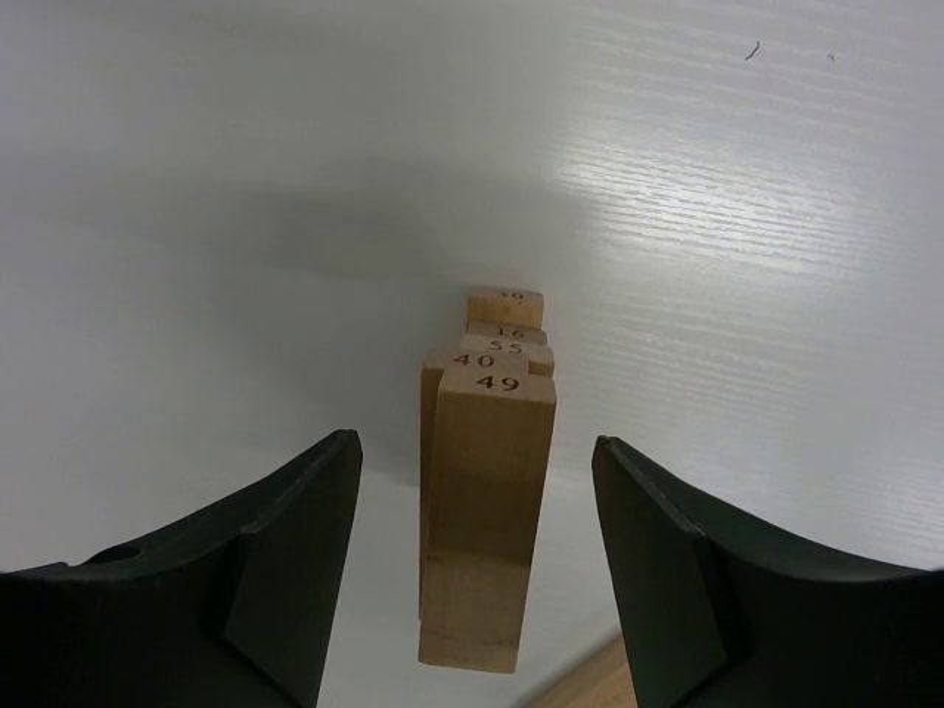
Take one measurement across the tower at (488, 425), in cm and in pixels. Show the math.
True size ≈ 11.0 cm
Opposite edges: (485, 670), (490, 289)
Size in the image = √((490 - 485)² + (670 - 289)²) = 381 px
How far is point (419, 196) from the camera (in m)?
0.19
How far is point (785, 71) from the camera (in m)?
0.17
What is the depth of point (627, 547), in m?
0.11
